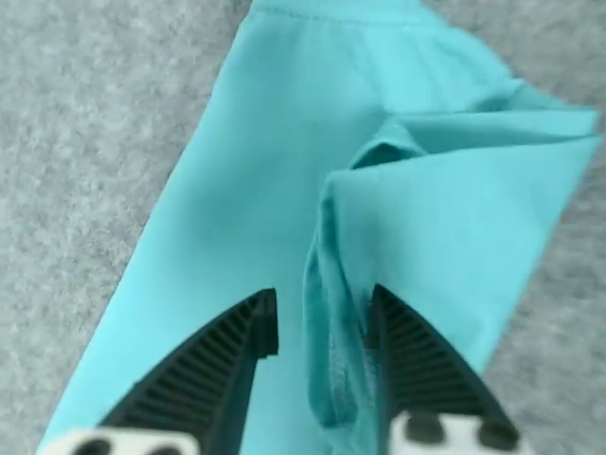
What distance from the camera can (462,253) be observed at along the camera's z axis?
14.1 centimetres

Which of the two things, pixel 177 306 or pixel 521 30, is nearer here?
pixel 521 30

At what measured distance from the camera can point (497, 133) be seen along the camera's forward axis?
142 mm

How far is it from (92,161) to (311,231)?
0.345ft

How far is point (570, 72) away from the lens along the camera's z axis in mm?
154

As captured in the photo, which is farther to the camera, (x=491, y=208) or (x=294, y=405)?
(x=294, y=405)

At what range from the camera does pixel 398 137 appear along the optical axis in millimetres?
141

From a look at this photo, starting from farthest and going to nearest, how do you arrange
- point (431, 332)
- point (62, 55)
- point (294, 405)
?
point (62, 55)
point (294, 405)
point (431, 332)

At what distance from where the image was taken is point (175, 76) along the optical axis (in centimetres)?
18.4

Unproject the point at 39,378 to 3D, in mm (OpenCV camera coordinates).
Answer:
(-120, 69, 196)

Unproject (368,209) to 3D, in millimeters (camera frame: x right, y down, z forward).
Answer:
(22, -6, 139)

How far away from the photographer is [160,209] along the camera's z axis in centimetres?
18.4

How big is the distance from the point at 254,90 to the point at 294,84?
0.67 inches

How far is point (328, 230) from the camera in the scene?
0.464 ft

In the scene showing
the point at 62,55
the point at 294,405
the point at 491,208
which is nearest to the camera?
the point at 491,208

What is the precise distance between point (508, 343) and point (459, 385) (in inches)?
3.24

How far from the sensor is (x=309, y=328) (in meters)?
0.15

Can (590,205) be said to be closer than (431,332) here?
No

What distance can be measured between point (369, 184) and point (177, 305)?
9.9 centimetres

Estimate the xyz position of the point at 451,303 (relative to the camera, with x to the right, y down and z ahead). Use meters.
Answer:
(0.050, 0.025, 0.142)

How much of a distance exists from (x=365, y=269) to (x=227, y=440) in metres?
0.07

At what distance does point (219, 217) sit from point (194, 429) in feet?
0.35

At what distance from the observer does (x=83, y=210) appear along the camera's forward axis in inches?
7.58
